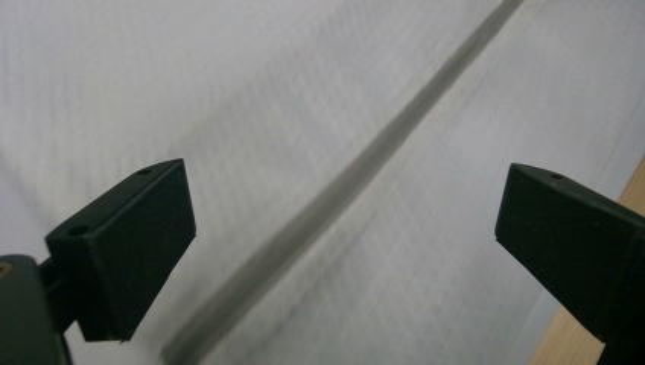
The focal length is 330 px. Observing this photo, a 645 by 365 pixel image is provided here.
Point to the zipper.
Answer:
[365,163]

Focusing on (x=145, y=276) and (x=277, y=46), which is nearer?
(x=145, y=276)

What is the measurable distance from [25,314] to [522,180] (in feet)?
0.350

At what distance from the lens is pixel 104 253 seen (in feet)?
0.200

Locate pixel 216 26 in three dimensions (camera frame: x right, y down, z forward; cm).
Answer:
(-6.0, -8.8, 18.6)

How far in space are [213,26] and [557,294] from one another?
0.196 metres

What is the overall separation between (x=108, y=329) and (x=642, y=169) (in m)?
0.240

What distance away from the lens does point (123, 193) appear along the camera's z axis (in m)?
0.072

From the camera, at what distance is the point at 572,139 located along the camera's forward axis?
179 mm

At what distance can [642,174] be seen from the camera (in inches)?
6.77

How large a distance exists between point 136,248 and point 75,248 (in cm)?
1.3

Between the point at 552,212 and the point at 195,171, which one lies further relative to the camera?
the point at 195,171

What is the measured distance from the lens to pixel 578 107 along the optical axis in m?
0.189

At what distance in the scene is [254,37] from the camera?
0.186 m

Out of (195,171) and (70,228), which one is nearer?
(70,228)

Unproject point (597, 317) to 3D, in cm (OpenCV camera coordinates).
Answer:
(5.7, 2.8, 6.8)

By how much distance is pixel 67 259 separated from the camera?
59 millimetres

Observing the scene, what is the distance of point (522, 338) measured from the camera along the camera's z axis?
13.6 cm
